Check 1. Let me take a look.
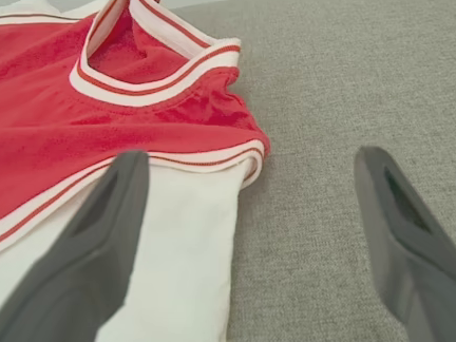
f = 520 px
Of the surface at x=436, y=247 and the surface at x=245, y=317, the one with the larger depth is the surface at x=245, y=317.
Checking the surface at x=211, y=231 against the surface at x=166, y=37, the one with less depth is the surface at x=211, y=231.
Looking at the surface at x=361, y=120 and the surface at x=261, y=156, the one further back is the surface at x=361, y=120.
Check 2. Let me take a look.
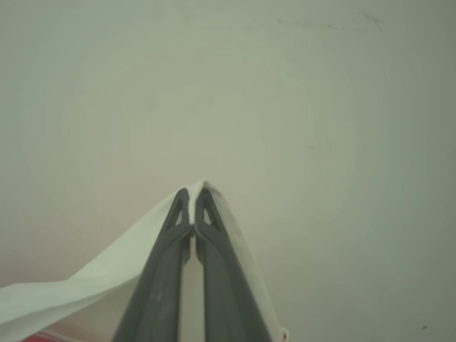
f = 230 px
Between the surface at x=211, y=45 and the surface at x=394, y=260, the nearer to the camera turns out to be the surface at x=211, y=45.
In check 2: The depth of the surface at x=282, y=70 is fourteen inches.
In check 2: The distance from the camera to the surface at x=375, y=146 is fourteen inches.
